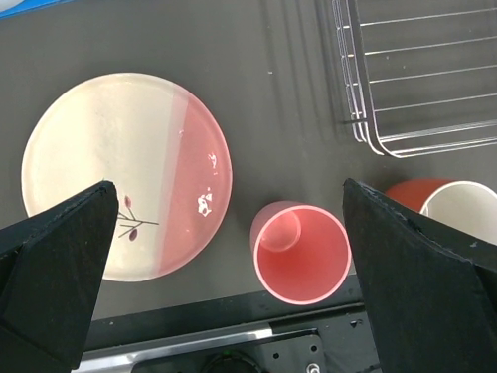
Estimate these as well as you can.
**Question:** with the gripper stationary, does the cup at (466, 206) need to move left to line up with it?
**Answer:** Yes.

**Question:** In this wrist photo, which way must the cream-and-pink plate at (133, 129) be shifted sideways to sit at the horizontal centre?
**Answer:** Right.

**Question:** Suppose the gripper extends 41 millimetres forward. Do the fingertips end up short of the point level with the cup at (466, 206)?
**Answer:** Yes.

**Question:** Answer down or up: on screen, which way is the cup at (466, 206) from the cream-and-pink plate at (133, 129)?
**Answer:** Down.

